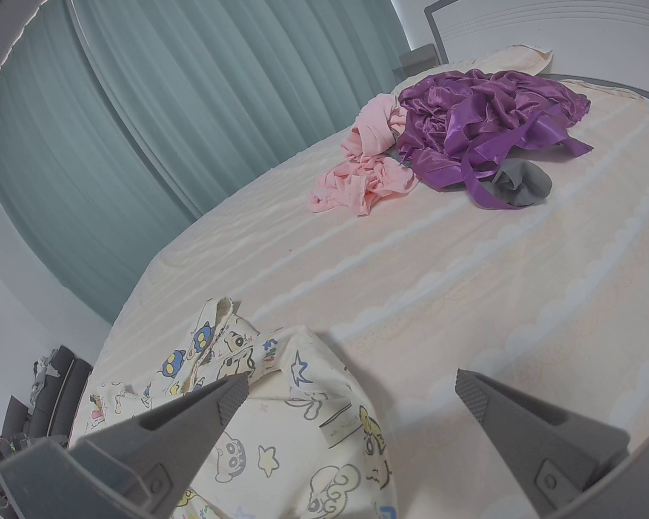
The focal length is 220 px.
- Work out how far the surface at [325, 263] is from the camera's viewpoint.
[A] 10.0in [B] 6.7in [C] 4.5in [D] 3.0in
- A
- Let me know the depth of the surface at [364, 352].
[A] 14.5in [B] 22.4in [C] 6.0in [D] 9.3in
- C
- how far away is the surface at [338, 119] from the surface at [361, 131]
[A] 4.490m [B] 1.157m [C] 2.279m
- B
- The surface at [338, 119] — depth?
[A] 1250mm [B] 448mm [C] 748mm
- A
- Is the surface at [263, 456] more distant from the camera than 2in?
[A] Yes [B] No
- A
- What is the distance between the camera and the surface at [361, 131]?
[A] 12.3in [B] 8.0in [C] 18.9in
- A
